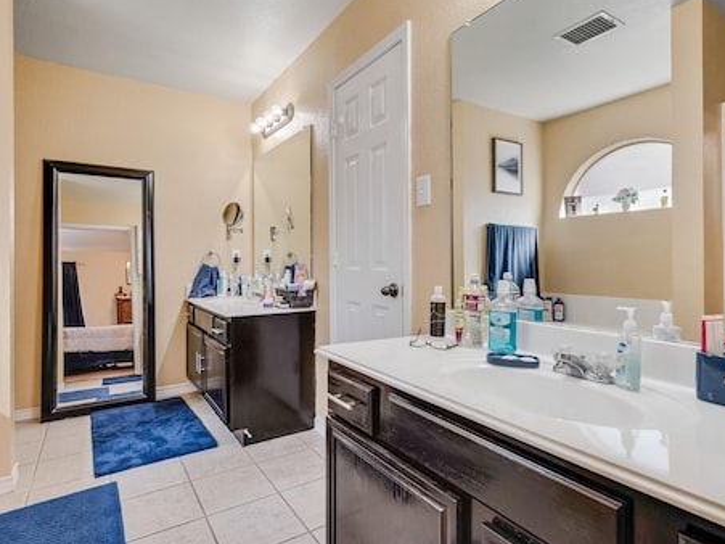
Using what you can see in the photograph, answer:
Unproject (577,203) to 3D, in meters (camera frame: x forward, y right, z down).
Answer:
(1.31, 0.68, -0.22)

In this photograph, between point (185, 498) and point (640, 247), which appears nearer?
point (640, 247)

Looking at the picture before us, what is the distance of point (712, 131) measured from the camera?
101 cm

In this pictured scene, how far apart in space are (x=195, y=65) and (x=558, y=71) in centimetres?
276

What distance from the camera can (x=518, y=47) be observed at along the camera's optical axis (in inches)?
57.3

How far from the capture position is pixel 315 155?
281cm

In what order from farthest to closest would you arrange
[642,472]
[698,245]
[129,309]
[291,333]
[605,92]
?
[129,309], [291,333], [605,92], [698,245], [642,472]

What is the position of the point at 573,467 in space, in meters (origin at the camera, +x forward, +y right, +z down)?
(0.73, 0.36, 0.33)

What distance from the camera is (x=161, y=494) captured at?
207 cm

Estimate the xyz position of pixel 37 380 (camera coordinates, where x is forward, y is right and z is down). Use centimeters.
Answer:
(305, -237, 78)

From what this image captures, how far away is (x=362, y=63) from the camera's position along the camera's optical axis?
2.25 metres

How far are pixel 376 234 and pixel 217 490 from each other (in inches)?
59.8

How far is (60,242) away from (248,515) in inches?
96.5

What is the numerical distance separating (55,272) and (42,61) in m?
1.56

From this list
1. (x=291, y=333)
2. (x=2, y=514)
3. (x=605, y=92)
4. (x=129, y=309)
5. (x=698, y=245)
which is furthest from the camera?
(x=129, y=309)

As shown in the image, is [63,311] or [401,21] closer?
[401,21]

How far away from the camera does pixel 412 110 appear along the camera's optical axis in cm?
195

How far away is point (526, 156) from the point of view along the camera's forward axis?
4.69ft

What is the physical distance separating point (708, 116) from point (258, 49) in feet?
8.97

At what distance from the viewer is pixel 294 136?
3.08 metres

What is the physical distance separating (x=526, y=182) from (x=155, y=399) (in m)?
3.31

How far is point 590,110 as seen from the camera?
1267 mm

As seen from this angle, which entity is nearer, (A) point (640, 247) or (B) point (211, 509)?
(A) point (640, 247)
